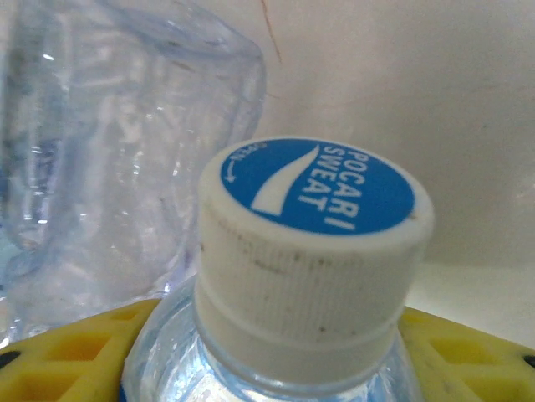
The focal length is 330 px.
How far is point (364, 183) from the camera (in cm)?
6.3
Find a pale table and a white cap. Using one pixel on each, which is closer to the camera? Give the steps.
Pale table: at (402, 100), depth ≈ 7.9 cm
White cap: at (318, 226), depth ≈ 5.1 cm
Comparison: 5.1 < 7.9
Closer to the camera: white cap
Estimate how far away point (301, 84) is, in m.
0.087
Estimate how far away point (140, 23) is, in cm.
10.0
